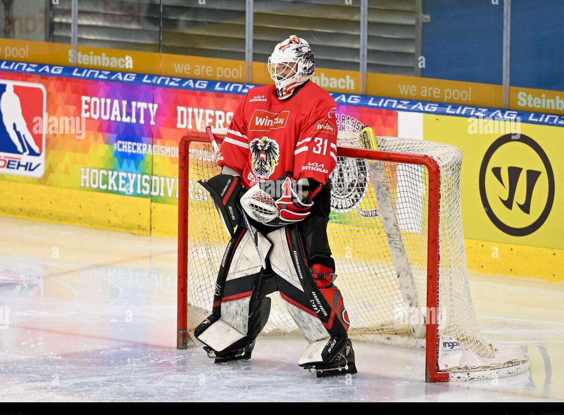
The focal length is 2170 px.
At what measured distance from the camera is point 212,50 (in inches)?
720

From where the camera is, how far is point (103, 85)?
18670mm

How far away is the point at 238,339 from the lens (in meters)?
11.6

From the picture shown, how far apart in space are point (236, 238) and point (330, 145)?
107cm

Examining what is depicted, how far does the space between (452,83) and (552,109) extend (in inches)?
41.1

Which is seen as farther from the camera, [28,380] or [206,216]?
[206,216]

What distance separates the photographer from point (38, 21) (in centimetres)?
1956

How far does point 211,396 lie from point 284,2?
786 cm

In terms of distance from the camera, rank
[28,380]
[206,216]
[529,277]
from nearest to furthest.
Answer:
1. [28,380]
2. [206,216]
3. [529,277]

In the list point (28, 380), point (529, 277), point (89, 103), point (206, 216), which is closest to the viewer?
point (28, 380)

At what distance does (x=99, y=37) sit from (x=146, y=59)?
23.3 inches

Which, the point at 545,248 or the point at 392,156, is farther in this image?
the point at 545,248

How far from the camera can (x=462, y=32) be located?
654 inches

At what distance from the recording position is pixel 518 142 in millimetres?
15600

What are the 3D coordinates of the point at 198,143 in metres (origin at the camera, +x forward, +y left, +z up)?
(13.23, 0.51, 0.39)

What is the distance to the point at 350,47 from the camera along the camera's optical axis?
57.4 ft

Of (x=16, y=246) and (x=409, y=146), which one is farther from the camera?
(x=16, y=246)

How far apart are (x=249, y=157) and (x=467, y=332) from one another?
146 centimetres

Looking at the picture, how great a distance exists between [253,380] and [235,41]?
24.5ft

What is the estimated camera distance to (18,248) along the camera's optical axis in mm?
17228

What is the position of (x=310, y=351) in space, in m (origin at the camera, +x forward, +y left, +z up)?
(11.13, -0.15, -0.74)

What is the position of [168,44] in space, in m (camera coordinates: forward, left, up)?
(18.44, 0.96, 1.38)

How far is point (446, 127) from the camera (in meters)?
16.2
